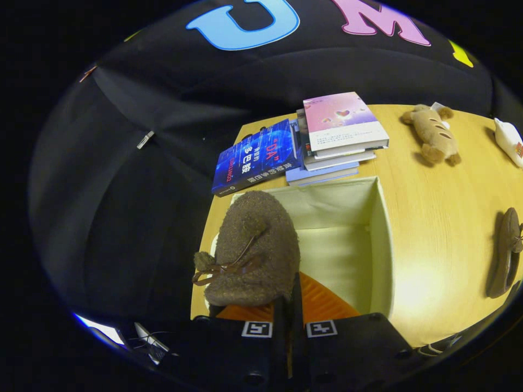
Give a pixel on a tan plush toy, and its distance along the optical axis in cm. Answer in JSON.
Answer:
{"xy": [432, 133], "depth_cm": 24.4}

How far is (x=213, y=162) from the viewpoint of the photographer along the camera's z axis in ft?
2.97

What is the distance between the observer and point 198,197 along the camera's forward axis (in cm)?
87.8

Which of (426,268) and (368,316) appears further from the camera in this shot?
(426,268)

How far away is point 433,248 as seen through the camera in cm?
20.1

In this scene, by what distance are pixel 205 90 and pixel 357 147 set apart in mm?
632

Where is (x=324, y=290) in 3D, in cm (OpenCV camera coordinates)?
(4.0, 7.3, 9.9)

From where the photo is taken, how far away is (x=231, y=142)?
85.9 centimetres

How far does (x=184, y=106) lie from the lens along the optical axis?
663 mm

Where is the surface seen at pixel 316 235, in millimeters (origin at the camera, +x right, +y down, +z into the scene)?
(107, 90, 333)

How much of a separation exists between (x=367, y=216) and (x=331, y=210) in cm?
7.0

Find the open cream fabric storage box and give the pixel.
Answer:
(380,239)

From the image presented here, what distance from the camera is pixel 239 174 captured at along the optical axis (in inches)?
18.25

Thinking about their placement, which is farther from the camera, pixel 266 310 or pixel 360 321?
pixel 266 310

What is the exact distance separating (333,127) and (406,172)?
0.663 ft

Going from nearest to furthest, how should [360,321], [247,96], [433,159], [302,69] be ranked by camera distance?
1. [360,321]
2. [433,159]
3. [302,69]
4. [247,96]

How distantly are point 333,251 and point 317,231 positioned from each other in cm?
5.5

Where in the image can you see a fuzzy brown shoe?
(253, 247)

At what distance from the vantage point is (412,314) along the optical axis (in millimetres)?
158

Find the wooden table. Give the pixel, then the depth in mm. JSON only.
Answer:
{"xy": [443, 218], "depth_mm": 213}

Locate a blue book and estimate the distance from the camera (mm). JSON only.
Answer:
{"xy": [258, 155], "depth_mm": 457}

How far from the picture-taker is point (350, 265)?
271 millimetres
